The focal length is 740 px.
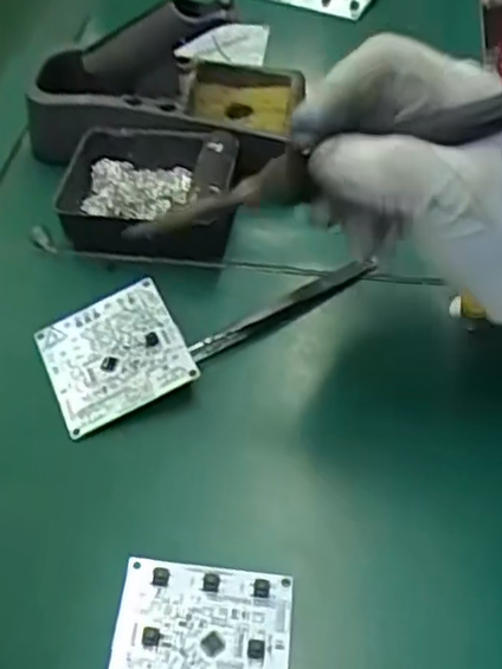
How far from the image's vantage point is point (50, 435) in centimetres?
34.7

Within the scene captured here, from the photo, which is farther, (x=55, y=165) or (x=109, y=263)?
(x=55, y=165)

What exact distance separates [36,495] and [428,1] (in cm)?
68.8

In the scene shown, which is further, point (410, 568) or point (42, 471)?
point (410, 568)

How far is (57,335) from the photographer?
0.380 meters

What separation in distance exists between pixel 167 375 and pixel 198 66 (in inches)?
9.55

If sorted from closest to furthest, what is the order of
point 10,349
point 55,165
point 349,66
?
point 349,66 → point 10,349 → point 55,165

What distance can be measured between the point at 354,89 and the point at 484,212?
67 millimetres

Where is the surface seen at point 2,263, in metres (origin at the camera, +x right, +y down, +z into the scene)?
(-0.140, -0.040, 0.423)

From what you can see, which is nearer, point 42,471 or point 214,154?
point 42,471

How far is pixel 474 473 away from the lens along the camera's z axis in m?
0.414

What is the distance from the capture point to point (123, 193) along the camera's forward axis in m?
0.437

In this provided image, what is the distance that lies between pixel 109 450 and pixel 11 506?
0.166 feet

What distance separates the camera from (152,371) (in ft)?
1.167

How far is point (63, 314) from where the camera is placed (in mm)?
394

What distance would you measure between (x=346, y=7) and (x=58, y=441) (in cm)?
44.9

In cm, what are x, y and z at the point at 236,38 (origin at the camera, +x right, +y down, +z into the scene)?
(-1.1, -22.3, 57.7)

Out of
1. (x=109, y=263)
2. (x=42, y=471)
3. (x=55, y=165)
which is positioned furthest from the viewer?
(x=55, y=165)

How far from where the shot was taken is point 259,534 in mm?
439

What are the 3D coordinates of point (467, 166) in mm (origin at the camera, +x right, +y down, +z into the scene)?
(79, -61, 274)

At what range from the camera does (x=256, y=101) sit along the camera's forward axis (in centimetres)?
49.0

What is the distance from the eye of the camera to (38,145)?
474 millimetres

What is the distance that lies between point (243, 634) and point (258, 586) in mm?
19
